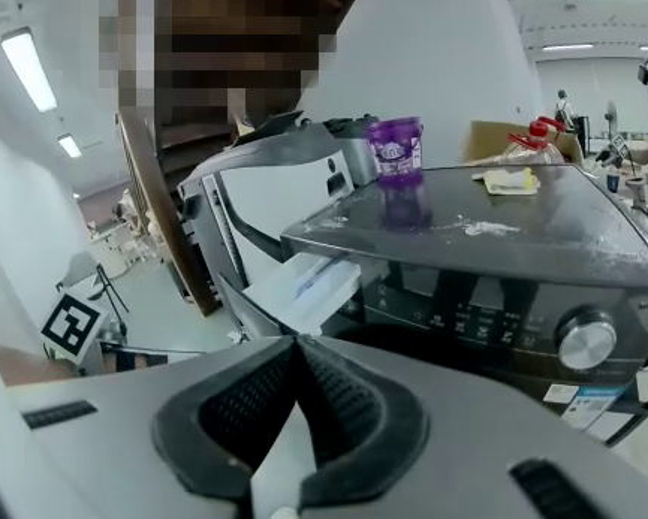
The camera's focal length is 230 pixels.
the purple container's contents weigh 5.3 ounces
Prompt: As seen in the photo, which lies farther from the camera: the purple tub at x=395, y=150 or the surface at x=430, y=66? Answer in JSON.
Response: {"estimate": "surface at x=430, y=66"}

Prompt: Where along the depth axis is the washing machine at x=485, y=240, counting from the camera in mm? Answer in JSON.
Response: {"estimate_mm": 256}

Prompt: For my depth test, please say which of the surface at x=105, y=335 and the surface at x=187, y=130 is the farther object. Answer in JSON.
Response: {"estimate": "surface at x=187, y=130"}

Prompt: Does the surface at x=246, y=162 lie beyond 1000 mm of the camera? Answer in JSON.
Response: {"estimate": false}

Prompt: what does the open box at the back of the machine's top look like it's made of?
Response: brown cardboard

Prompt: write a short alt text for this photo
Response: a wrist-camera view of a gripper in front of a dark appliance with a round silver knob and an open drawer.

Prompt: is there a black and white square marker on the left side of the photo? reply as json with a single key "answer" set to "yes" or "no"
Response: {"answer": "yes"}

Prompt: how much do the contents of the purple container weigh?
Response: the contents of the purple container weigh 5.3 ounces.

